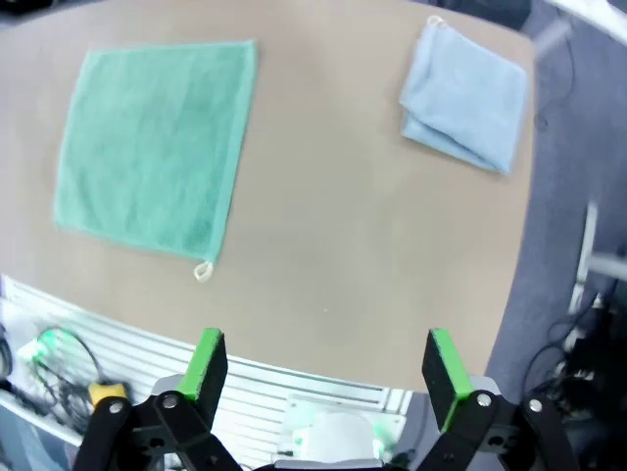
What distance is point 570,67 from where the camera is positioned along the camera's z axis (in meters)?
1.232

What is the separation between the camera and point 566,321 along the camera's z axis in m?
1.345

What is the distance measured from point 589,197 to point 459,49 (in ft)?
4.434

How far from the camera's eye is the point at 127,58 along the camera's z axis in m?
0.484

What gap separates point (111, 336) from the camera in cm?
67.8

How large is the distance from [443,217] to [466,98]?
0.173 metres

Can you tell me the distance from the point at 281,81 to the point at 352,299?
329 mm

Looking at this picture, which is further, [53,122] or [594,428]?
[594,428]

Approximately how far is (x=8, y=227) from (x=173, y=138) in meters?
0.431

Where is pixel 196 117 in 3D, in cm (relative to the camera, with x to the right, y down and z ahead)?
(-17.6, -18.6, 48.5)

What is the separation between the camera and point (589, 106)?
48.96 inches

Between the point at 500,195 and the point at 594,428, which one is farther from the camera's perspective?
the point at 594,428

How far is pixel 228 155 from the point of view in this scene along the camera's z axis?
488mm

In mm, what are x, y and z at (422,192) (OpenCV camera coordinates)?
(151, -70, 478)

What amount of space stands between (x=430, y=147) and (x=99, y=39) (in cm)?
60.3

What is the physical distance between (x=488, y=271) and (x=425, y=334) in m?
0.132

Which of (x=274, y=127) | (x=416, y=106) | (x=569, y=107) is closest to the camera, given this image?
(x=416, y=106)

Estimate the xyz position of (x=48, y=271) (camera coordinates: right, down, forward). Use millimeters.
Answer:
(-493, 53, 526)

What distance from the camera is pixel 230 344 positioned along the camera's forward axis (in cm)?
51.6

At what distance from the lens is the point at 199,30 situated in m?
0.475

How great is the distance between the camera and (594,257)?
1223 mm

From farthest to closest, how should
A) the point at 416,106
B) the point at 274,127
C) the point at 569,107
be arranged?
1. the point at 569,107
2. the point at 274,127
3. the point at 416,106
